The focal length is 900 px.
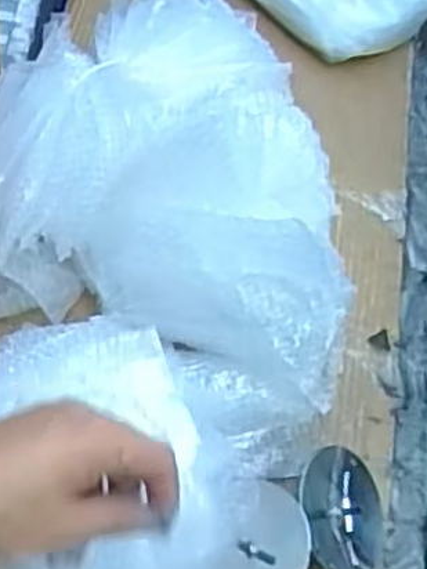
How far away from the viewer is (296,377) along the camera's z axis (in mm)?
600

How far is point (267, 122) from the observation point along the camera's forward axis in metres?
0.606

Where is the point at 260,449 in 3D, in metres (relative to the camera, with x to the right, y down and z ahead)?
(0.030, 0.112, 0.616)

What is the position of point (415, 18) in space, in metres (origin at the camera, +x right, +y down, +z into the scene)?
(0.170, -0.227, 0.798)

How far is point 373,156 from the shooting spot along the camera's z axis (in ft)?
2.532

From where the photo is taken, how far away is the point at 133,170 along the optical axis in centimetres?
60.2

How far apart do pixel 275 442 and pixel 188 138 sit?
0.701 feet

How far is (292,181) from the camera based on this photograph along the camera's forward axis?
62.0 centimetres

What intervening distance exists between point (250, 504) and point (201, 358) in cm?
10.9

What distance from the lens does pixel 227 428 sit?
2.001 ft

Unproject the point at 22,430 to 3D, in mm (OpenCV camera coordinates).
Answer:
(-88, 67, 407)

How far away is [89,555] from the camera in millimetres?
536

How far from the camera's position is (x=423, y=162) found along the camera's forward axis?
0.784m

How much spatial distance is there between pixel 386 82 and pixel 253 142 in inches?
10.65

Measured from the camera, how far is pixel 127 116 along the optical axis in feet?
1.934
